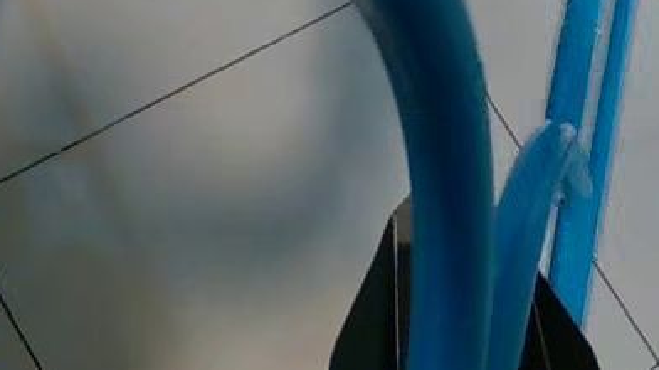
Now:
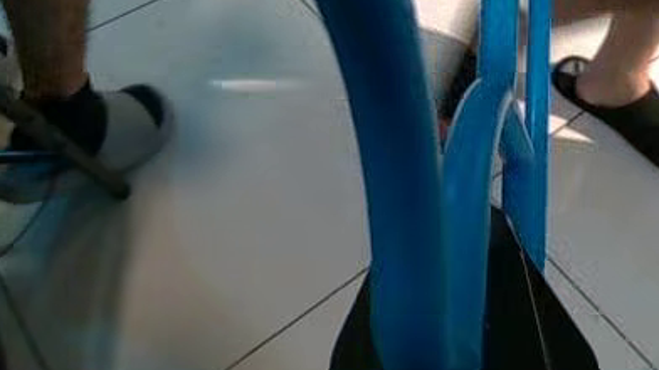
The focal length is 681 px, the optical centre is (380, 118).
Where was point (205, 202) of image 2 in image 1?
out of view
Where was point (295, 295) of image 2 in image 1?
[187, 62]
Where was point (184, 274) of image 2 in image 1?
[62, 22]
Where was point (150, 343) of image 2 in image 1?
[19, 91]
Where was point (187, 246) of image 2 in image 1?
out of view
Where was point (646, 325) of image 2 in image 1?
hidden
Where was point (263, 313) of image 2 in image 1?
[150, 76]
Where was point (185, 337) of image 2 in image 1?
[60, 89]
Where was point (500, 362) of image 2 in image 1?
on the gripper
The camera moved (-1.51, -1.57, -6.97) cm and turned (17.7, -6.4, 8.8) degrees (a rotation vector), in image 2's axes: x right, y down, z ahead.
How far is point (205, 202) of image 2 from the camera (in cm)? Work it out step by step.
In image 1: out of view, so can't triangulate
Estimated depth ≈ 88.1 cm
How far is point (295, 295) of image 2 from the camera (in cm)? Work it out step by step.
In image 1: (187, 62)
Lens distortion: small
Corrected for the turn = (187, 62) rotated by (-17.7, 6.4, -8.8) degrees = (273, 298)
Disparity in x = 273 - 295 = -22 px
Pixels from centre = 273 - 380 = -107 px
Depth = (focal length · move right - pixels from centre · move ahead) / disparity = (681 · (-1.51) - (-107) · (-6.97)) / (-22) = (-1028.31 - 745.79) / (-22) = -1774.1 / (-22) = 80.6 cm
